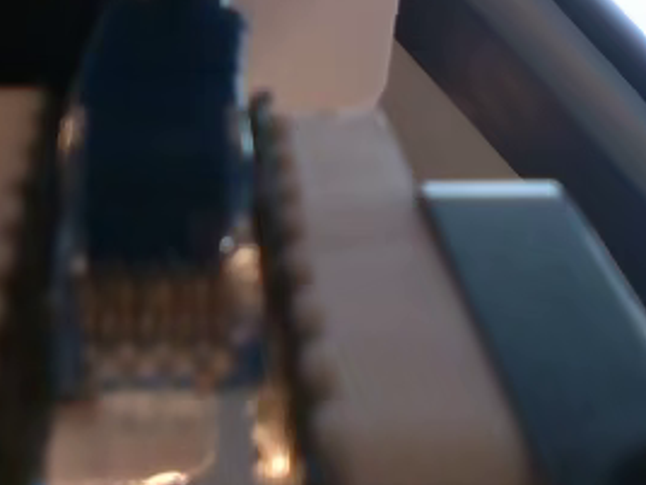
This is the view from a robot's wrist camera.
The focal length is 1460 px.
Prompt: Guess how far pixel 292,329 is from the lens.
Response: 0.091 meters

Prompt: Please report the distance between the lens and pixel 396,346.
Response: 0.089 meters

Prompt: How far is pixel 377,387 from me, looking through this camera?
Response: 0.085 meters

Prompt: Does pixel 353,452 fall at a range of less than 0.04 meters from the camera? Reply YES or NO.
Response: NO

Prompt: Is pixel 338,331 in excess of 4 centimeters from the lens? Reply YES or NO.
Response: YES

